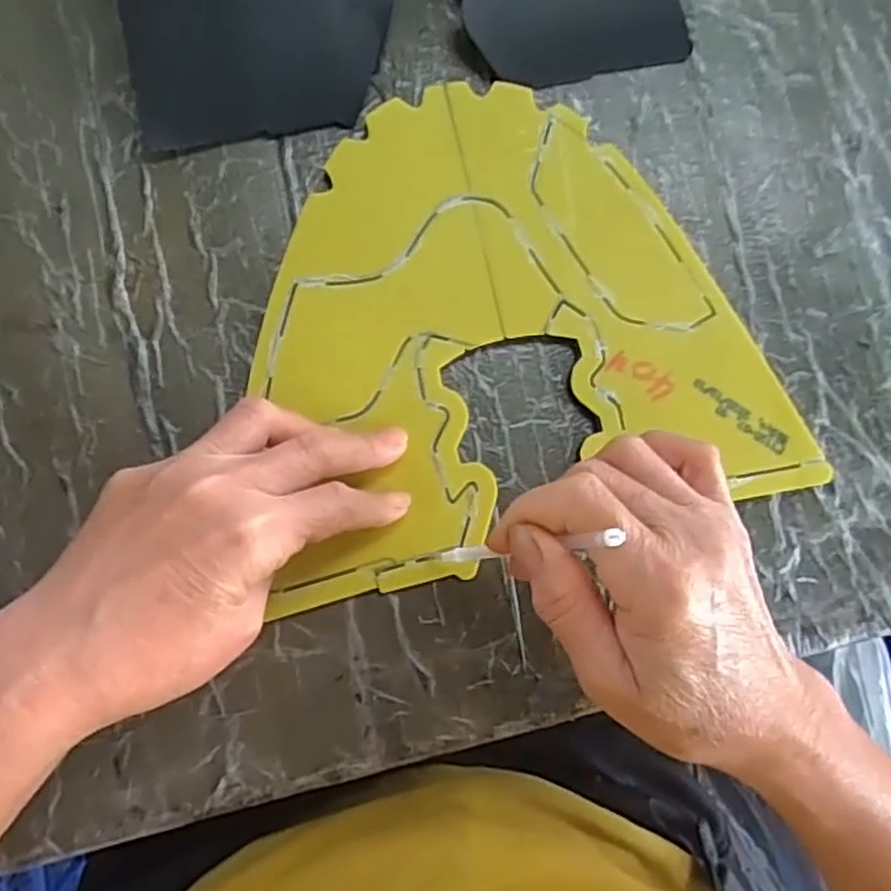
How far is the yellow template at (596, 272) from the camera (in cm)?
32.5
